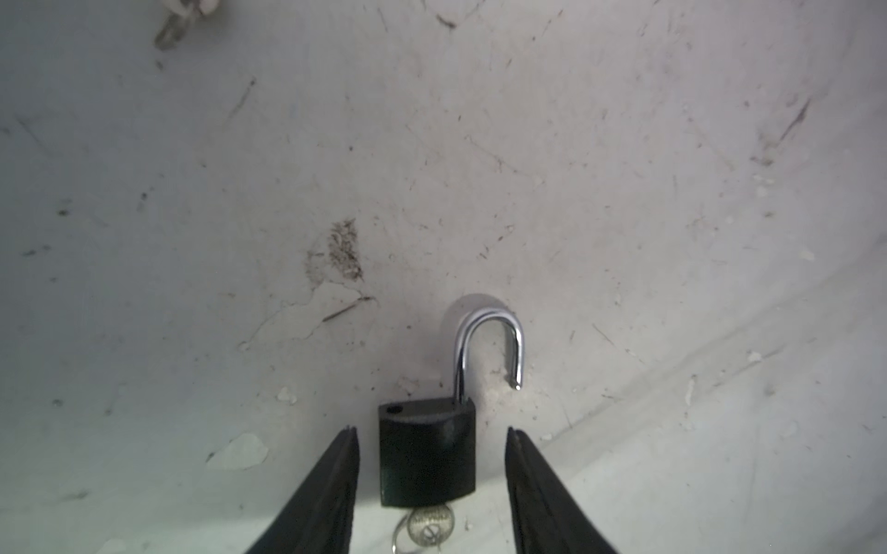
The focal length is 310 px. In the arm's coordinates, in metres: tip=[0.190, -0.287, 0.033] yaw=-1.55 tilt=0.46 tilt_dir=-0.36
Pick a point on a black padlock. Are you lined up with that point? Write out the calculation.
Black padlock: pixel (428, 456)
Going straight down, the gripper lands at: (431, 447)
Offset right in the picture ≈ -0.001 m
Offset up in the picture ≈ -0.003 m
Picture right, in the arm's axes = (cos(yaw), sin(yaw)) = (cos(-1.55), sin(-1.55)) = (0.021, -1.000)
Picture up, in the arm's axes = (-sin(yaw), cos(yaw)) = (1.000, 0.021)
Move = offset right · picture right + offset up · picture up = -0.001 · (0.021, -1.000) + (-0.003) · (1.000, 0.021) = (-0.003, 0.001) m
Goal = tip + move = (0.190, -0.287) + (-0.003, 0.001) = (0.187, -0.286) m
Length of the move = √((-0.003)² + 0.001²) = 0.003 m
Lined up (within 0.02 m)? 0.003 < 0.02, so yes
